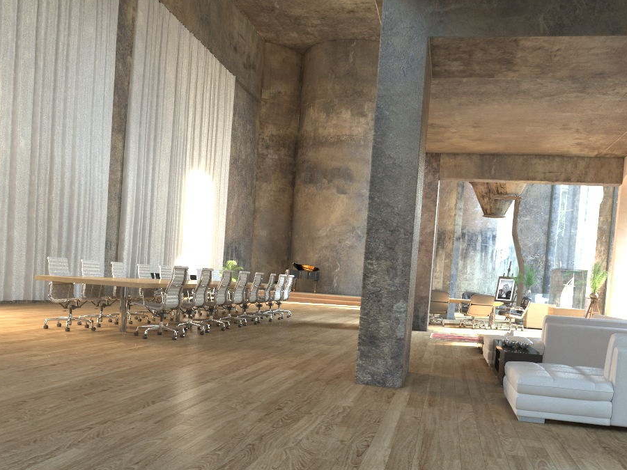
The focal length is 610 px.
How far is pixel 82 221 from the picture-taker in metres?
15.1

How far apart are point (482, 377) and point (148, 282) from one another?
468cm

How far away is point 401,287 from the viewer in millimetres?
5731

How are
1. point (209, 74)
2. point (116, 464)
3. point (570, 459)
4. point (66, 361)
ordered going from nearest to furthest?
point (116, 464) < point (570, 459) < point (66, 361) < point (209, 74)

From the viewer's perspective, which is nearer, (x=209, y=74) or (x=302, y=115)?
(x=209, y=74)

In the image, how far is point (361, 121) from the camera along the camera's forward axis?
27733 millimetres

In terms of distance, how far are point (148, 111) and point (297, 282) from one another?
1234 centimetres

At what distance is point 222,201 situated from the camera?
24.2 metres

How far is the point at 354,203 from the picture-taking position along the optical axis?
2747 cm

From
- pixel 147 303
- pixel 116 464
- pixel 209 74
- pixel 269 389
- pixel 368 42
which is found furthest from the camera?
pixel 368 42

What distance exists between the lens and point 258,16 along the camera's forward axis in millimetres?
26419

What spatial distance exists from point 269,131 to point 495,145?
17.8 m

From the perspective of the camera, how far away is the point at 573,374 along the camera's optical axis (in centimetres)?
469

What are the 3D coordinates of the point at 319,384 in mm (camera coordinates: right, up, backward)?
(55, -1383, -5573)

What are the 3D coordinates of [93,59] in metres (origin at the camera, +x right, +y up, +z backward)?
(-5.31, 4.18, -15.39)

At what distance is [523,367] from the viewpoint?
4.90 metres

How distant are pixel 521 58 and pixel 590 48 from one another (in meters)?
0.63

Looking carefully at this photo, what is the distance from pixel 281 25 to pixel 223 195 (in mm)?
8139

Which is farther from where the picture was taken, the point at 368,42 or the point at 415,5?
the point at 368,42

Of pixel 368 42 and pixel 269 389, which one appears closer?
pixel 269 389

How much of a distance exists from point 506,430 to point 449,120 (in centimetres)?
752

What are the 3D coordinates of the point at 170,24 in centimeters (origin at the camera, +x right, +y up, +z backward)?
(-432, 631, -1941)

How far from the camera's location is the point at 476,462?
3328 millimetres
